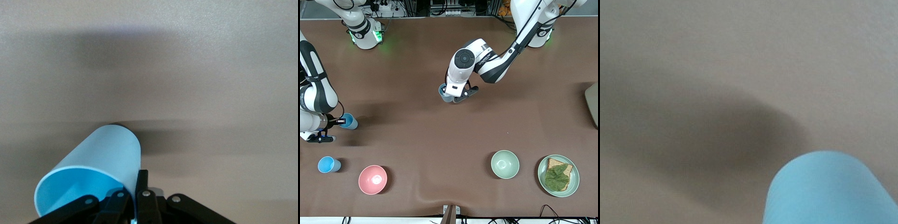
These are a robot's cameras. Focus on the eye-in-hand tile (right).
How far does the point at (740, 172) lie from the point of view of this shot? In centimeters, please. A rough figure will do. 26
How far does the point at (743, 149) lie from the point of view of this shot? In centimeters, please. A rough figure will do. 26
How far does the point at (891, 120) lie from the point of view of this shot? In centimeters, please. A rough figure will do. 25
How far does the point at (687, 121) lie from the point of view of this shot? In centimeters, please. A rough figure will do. 26
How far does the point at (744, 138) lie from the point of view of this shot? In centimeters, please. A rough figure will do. 26
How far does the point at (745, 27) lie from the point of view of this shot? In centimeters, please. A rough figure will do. 24
